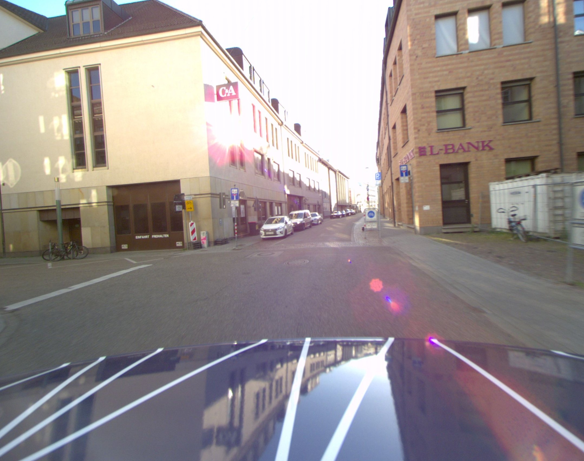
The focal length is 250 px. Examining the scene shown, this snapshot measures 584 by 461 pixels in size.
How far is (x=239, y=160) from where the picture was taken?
58.0 ft

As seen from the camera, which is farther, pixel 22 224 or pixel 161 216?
pixel 22 224

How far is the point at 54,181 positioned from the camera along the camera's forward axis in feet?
44.8

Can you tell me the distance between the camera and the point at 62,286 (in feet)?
26.8

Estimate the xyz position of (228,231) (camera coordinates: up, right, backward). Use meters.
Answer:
(0.01, -3.99, -16.06)

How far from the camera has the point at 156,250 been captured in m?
15.7

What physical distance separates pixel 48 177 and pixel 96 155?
3283 millimetres

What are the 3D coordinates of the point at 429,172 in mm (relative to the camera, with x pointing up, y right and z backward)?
(2924, 6985, -11814)

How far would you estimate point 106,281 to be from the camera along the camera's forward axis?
8.18 m

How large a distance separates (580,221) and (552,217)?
618 cm

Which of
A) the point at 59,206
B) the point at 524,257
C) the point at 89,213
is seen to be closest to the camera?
the point at 524,257

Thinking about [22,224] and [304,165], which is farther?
[304,165]

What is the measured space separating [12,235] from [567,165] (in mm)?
31578

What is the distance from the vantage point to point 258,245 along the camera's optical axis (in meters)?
14.9

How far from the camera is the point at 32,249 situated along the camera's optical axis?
16859 mm

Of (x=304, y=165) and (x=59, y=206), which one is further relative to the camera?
(x=304, y=165)

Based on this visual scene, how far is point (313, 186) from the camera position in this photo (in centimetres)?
4133

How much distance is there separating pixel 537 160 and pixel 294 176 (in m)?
24.5

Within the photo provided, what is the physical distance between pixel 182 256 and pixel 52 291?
510 cm

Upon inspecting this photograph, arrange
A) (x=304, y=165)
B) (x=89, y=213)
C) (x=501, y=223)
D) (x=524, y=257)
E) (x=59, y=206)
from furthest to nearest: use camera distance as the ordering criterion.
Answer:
(x=304, y=165), (x=89, y=213), (x=59, y=206), (x=501, y=223), (x=524, y=257)

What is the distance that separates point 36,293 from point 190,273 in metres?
4.13

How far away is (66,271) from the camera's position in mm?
10829

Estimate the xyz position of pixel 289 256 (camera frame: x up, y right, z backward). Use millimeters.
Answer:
(-972, -44, -9400)
